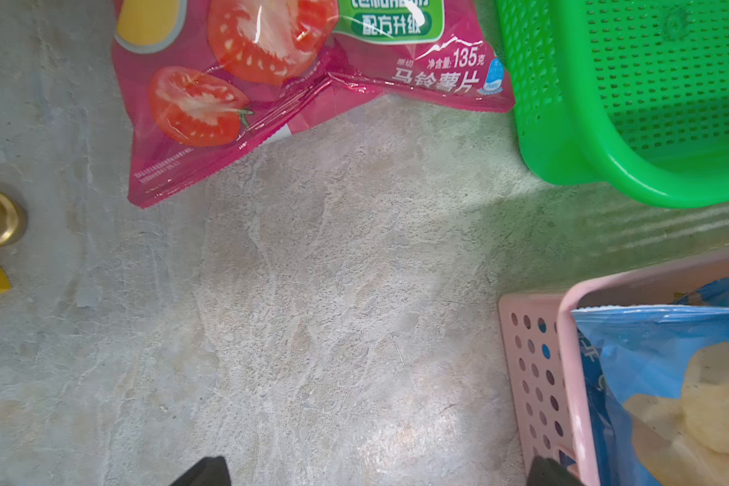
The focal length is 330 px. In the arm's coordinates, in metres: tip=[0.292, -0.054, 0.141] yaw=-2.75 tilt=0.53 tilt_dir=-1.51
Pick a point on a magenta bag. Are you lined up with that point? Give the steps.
Magenta bag: at (245, 58)
Spot straight below the gripper: (345, 366)
Gap right in the picture ≈ -0.049 m
Gap up in the picture ≈ 0.139 m
Picture right, in the arm's axes = (cos(yaw), sin(yaw)) = (cos(-2.75), sin(-2.75)) = (-0.924, -0.382)
Picture up, in the arm's axes = (-sin(yaw), cos(yaw)) = (0.382, -0.924)
Move = gap right × picture right + gap up × picture up = -0.049 × (-0.924, -0.382) + 0.139 × (0.382, -0.924) = (0.098, -0.110) m
Target = tip + move = (0.292, -0.054) + (0.098, -0.110) = (0.390, -0.164) m
Length of the move = √(0.098² + (-0.110)²) = 0.147 m
Lined up (within 0.02 m)? 0.147 ≥ 0.02, so no
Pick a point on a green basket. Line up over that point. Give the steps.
Green basket: at (685, 86)
Spot straight below the gripper: (345, 366)
Gap right in the picture ≈ 0.283 m
Gap up in the picture ≈ 0.209 m
Picture right, in the arm's axes = (cos(yaw), sin(yaw)) = (cos(-2.75), sin(-2.75)) = (-0.924, -0.382)
Picture up, in the arm's axes = (-sin(yaw), cos(yaw)) = (0.382, -0.924)
Move = gap right × picture right + gap up × picture up = 0.283 × (-0.924, -0.382) + 0.209 × (0.382, -0.924) = (-0.182, -0.301) m
Target = tip + move = (0.292, -0.054) + (-0.182, -0.301) = (0.110, -0.355) m
Length of the move = √((-0.182)² + (-0.301)²) = 0.352 m
Lined up before the move (within 0.02 m)? 0.352 ≥ 0.02, so no
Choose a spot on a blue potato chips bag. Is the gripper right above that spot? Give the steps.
Blue potato chips bag: at (640, 354)
Spot straight below the gripper: (345, 366)
Gap right in the picture ≈ 0.126 m
Gap up in the picture ≈ 0.022 m
Picture right, in the arm's axes = (cos(yaw), sin(yaw)) = (cos(-2.75), sin(-2.75)) = (-0.924, -0.382)
Picture up, in the arm's axes = (-sin(yaw), cos(yaw)) = (0.382, -0.924)
Move = gap right × picture right + gap up × picture up = 0.126 × (-0.924, -0.382) + 0.022 × (0.382, -0.924) = (-0.108, -0.068) m
Target = tip + move = (0.292, -0.054) + (-0.108, -0.068) = (0.184, -0.122) m
Length of the move = √((-0.108)² + (-0.068)²) = 0.128 m
Lined up (within 0.02 m)? 0.128 ≥ 0.02, so no
